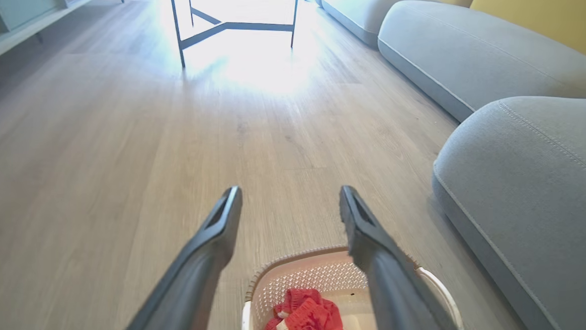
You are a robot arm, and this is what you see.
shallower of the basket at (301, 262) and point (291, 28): The basket at (301, 262)
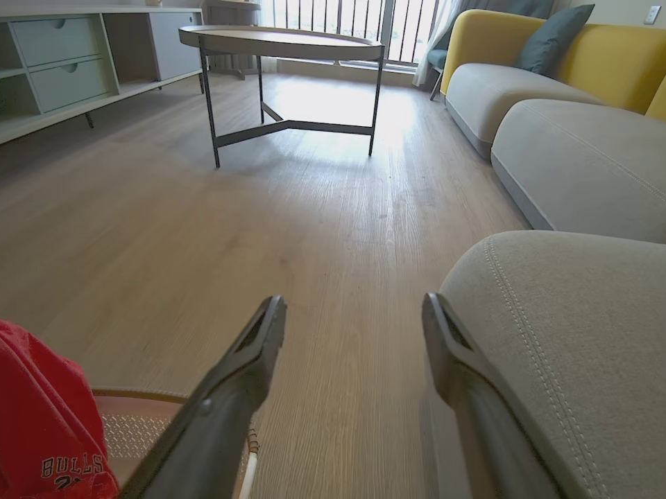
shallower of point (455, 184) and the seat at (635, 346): The seat at (635, 346)
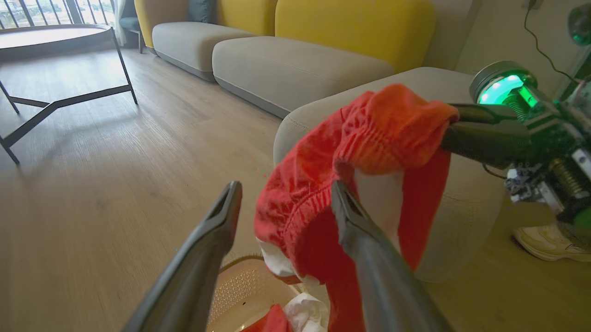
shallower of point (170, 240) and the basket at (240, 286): The basket at (240, 286)
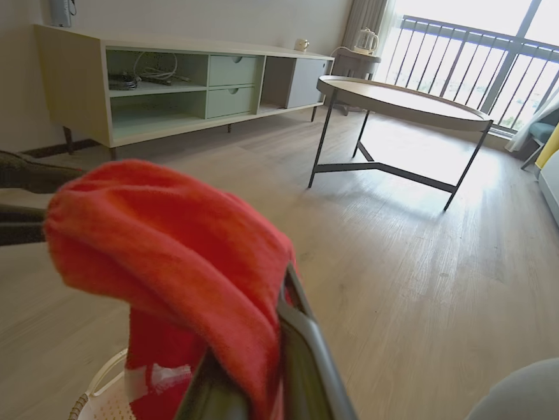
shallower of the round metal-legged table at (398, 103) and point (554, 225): The round metal-legged table at (398, 103)
